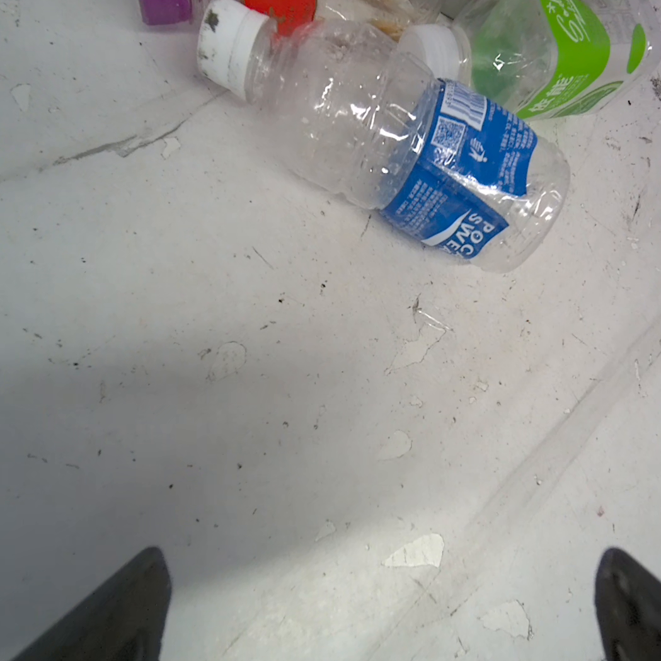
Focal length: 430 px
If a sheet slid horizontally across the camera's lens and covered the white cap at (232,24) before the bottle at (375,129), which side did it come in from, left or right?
left

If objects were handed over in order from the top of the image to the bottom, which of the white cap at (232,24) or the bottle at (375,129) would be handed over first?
the white cap

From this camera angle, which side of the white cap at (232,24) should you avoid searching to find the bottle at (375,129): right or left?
left

